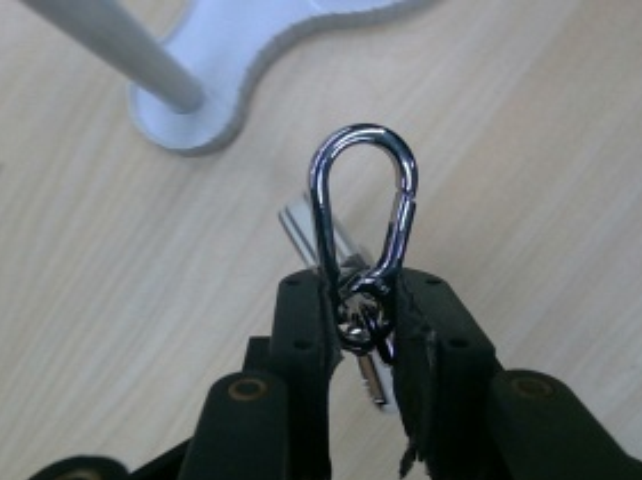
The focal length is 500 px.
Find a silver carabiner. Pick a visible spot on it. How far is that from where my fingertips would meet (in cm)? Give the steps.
Where the fingertips would meet: at (362, 307), depth ≈ 11.4 cm
Silver carabiner: at (371, 282), depth ≈ 9.8 cm
Forward = object depth − fingertip depth = 9.8 − 11.4 = -1.6 cm
Right of the fingertips ≈ 0.0 cm
Down from the fingertips ≈ -0.6 cm
Distance = √(forward² + right² + down²) = √((-1.6)² + 0.0² + (-0.6)²) = 1.7 cm
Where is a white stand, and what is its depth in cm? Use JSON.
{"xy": [179, 124], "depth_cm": 25.8}
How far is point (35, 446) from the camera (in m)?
0.289
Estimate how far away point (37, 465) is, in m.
0.289
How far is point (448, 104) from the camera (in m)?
0.254
